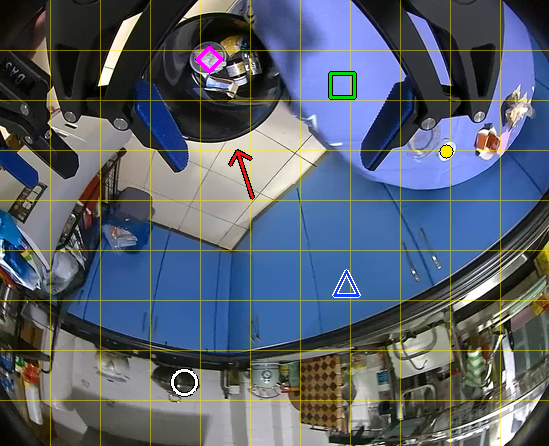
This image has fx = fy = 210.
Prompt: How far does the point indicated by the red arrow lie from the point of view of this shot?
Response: about 89.4 centimetres

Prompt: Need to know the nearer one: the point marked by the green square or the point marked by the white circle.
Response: the point marked by the green square

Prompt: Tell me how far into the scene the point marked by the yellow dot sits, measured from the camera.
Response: about 25.1 centimetres

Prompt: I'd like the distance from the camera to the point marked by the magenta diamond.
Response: about 34.0 centimetres

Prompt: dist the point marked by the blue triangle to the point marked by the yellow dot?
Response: about 45.1 centimetres

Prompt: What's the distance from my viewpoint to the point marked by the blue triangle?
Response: about 58.5 centimetres

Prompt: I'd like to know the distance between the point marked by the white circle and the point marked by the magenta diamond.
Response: about 141.3 centimetres

